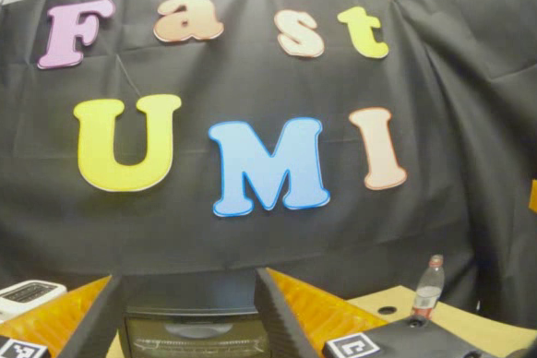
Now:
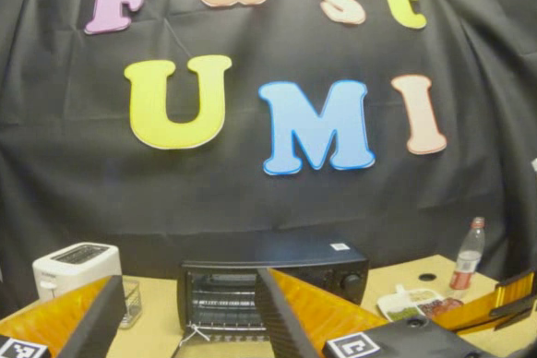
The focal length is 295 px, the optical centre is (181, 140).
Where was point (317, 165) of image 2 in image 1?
[269, 206]
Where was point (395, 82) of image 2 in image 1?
[353, 117]
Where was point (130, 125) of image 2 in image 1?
[78, 166]
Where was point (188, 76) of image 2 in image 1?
[137, 116]
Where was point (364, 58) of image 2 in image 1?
[321, 92]
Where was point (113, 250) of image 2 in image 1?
[60, 289]
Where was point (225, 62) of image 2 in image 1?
[175, 101]
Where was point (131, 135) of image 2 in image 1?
[79, 176]
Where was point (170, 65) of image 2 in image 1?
[119, 105]
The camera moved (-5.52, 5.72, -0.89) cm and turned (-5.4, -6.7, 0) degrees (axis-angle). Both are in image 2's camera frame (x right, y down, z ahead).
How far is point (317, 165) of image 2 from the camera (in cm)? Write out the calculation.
In image 1: (269, 206)
Lens distortion: too large to triangulate
Depth ~ 83.4 cm
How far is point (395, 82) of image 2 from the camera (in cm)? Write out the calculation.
In image 1: (353, 117)
Lens distortion: too large to triangulate
Depth ~ 83.4 cm
